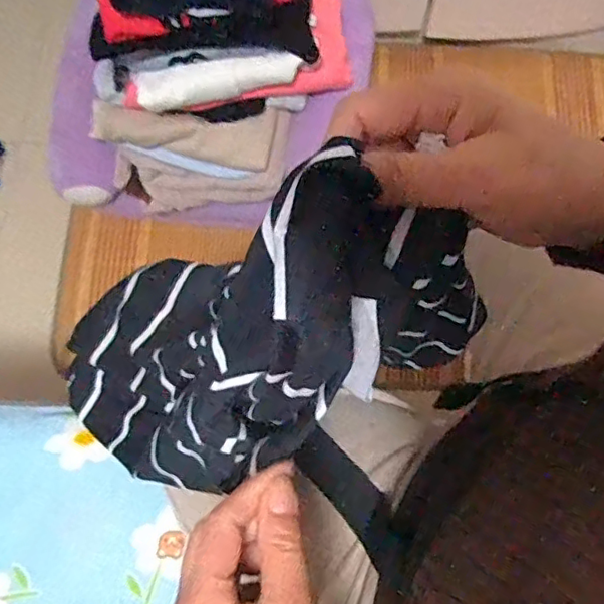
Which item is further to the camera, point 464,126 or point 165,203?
point 165,203

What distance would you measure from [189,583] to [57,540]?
312 millimetres

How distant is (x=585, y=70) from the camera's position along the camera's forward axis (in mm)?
1335

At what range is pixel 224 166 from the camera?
976mm

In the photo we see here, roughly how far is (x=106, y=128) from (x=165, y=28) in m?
0.231

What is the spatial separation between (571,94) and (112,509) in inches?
51.65

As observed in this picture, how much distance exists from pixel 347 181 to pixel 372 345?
0.245 feet

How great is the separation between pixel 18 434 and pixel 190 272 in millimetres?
226

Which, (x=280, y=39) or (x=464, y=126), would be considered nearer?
(x=464, y=126)

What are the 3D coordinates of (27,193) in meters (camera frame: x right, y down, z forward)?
(-0.588, -0.233, 1.260)

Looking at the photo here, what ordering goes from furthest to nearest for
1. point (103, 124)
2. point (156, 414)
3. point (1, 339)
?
1. point (1, 339)
2. point (103, 124)
3. point (156, 414)

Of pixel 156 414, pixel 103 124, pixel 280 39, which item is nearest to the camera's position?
pixel 156 414

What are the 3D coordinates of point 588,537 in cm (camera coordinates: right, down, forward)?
(15.2, 12.5, 31.3)

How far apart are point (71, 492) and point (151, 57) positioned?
624mm

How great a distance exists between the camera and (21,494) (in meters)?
0.525

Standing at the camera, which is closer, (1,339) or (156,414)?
(156,414)

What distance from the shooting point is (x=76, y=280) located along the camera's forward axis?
1.204 m

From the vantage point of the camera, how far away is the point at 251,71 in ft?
2.845

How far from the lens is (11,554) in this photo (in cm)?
51.1

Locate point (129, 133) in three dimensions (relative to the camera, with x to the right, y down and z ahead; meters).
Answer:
(-0.278, -0.272, 0.951)

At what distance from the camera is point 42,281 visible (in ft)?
4.189

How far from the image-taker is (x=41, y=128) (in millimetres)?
1288

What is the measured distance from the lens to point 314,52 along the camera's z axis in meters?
0.888
